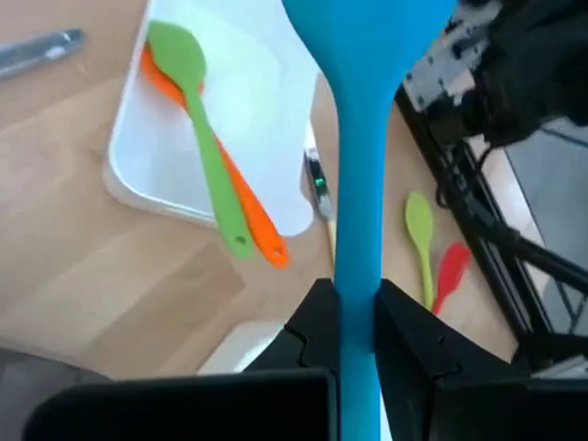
Measured in 3D, the distance from point (140, 173) to the white rectangular tray located at (168, 184) is 2.2 cm.
Of the long blue plastic spatula located at (354, 146) and the white rectangular tray located at (168, 184), the one nearer the lens is the long blue plastic spatula.
Depth-wise, of point (140, 173) and point (521, 152), the nearer is point (140, 173).
The camera sees point (226, 90) at a depth of 35.5 cm.
Of point (331, 333) and point (223, 50), the shallower in depth is point (331, 333).
Measured from the camera, point (413, 114) is 48.2 cm away.
